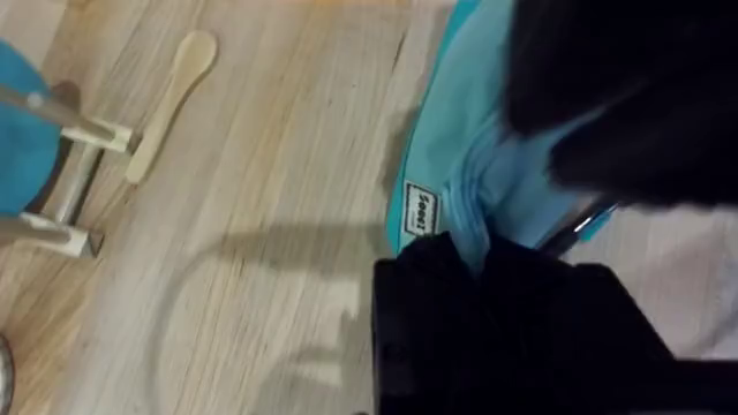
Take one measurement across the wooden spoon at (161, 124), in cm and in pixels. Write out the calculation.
Real span: about 11.3 cm
Endpoints: (131, 184), (208, 31)
Apparent span = sqrt((208 - 131)^2 + (184 - 31)^2) = 171 px
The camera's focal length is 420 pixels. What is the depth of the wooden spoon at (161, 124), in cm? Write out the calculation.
Distance from the camera = focal length * real span / apparent span = 420 * 11.3 / 171 = 27.8 cm
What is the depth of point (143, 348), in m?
0.253
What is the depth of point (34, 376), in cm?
25.1
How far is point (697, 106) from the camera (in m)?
0.089
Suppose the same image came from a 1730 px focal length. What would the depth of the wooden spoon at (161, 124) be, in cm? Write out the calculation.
Distance from the camera = focal length * real span / apparent span = 1730 * 11.3 / 171 = 114.3 cm
